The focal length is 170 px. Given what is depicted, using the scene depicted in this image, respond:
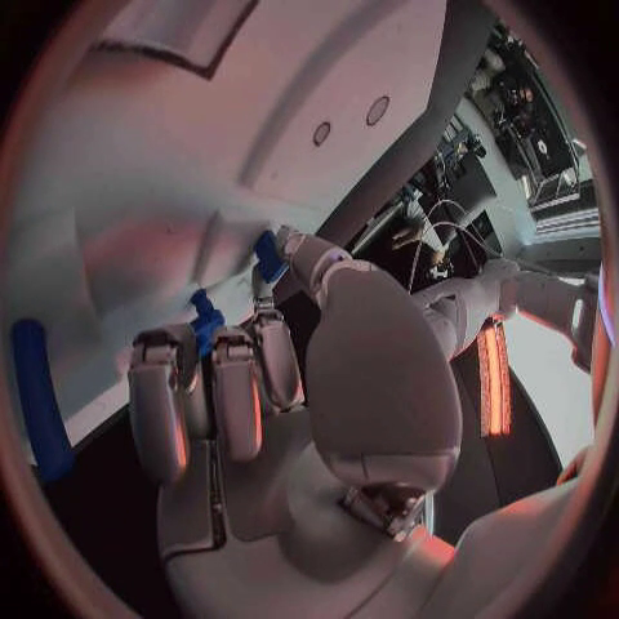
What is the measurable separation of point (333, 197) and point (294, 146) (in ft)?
0.344

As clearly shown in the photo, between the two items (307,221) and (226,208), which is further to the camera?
(307,221)

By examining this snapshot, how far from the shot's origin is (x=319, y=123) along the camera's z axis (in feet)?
0.222

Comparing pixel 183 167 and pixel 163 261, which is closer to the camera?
pixel 183 167

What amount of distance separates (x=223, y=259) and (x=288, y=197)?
0.055 metres

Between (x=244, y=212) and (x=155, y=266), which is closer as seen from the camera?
(x=155, y=266)

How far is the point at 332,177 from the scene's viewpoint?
12.6 centimetres

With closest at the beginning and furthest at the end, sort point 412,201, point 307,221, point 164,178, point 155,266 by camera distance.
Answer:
point 164,178 → point 155,266 → point 307,221 → point 412,201

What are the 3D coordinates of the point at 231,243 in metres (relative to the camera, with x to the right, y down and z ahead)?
(-0.047, -0.034, 0.103)

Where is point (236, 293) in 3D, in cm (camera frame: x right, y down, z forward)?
(-7.8, -1.5, 18.9)

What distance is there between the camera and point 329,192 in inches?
5.85

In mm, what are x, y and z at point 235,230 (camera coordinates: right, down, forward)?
(-42, -39, 97)

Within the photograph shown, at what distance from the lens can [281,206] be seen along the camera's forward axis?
0.118m

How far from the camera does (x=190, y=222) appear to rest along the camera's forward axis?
0.070 meters

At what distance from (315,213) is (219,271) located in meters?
0.104

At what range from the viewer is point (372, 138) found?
0.362ft

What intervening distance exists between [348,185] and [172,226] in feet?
0.561

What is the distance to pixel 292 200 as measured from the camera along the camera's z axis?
0.114 metres

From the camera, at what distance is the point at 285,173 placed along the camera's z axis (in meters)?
0.086

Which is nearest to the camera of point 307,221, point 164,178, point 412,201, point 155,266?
point 164,178

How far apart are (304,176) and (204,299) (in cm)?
10.5

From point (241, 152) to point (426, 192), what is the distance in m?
0.819

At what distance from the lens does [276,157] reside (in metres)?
0.071
